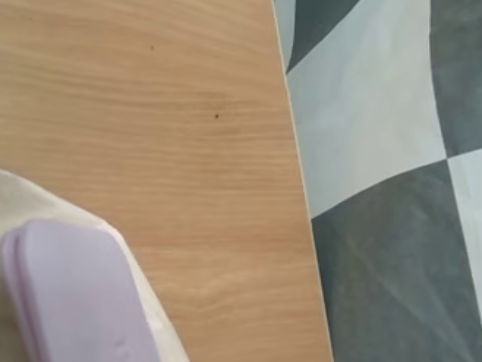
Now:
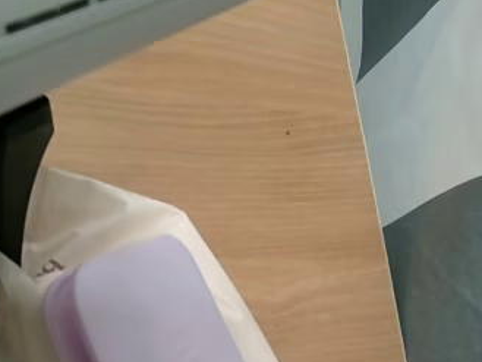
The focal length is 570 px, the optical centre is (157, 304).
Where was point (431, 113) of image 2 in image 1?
[361, 105]
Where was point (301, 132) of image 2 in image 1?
[230, 117]
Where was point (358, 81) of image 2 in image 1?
[288, 71]
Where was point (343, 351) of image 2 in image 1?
[270, 348]
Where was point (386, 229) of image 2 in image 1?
[314, 222]
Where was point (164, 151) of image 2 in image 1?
[83, 127]
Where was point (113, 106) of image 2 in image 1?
[26, 72]
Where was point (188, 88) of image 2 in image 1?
[111, 60]
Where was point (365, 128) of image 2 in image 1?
[294, 118]
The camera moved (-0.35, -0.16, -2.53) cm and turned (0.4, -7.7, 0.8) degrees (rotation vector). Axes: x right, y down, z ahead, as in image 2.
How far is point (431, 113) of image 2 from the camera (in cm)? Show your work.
Match in image 1: (361, 105)
Lens distortion: small
Without the rotation = (361, 105) rotated by (-0.4, 7.7, -0.8) degrees = (449, 94)
Disparity in y = 94 - 113 = -19 px
Pixels from centre = 94 - 304 = -210 px
Depth = (focal length * move down - pixels from centre * move ahead) / disparity = (570 * (-0.16) - (-210) * (-2.53)) / (-19) = (-91.2 - 531.3) / (-19) = -622.5 / (-19) = 32.8 cm
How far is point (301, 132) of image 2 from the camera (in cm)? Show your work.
Match in image 1: (230, 117)
Lens distortion: small
Without the rotation = (230, 117) rotated by (-0.4, 7.7, -0.8) degrees = (307, 115)
Disparity in y = 115 - 132 = -17 px
Pixels from centre = 115 - 304 = -189 px
Depth = (focal length * move down - pixels from centre * move ahead) / disparity = (570 * (-0.16) - (-189) * (-2.53)) / (-17) = (-91.2 - 478.17) / (-17) = -569.37 / (-17) = 33.5 cm
